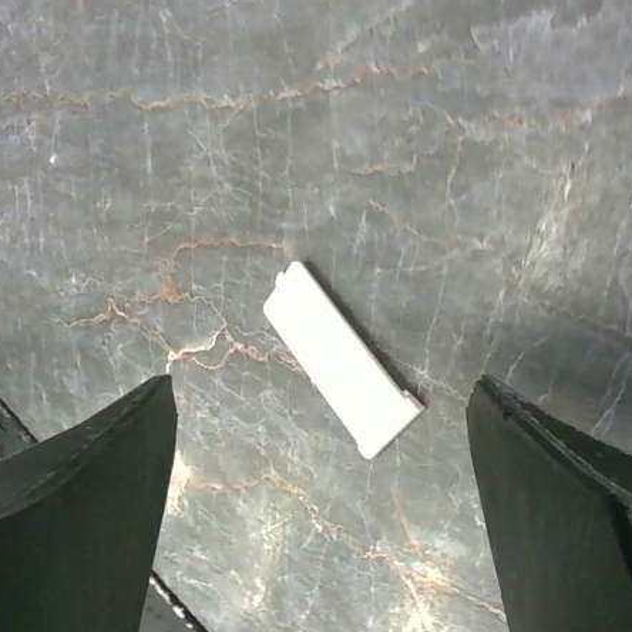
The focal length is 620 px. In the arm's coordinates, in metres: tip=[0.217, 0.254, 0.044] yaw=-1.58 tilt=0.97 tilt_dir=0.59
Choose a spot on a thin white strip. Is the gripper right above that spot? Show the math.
Thin white strip: pixel (375, 409)
Where the gripper would land: (404, 362)
Gap right in the picture ≈ -0.009 m
Gap up in the picture ≈ -0.015 m
Picture right, in the arm's axes = (cos(yaw), sin(yaw)) = (cos(-1.58), sin(-1.58)) = (-0.009, -1.000)
Picture up, in the arm's axes = (-sin(yaw), cos(yaw)) = (1.000, -0.009)
Move = gap right · picture right + gap up · picture up = -0.009 · (-0.009, -1.000) + (-0.015) · (1.000, -0.009) = (-0.015, 0.009) m
Target = tip + move = (0.217, 0.254) + (-0.015, 0.009) = (0.202, 0.263) m
Length of the move = √((-0.015)² + 0.009²) = 0.017 m
Lined up (within 0.02 m)? 0.017 < 0.02, so yes
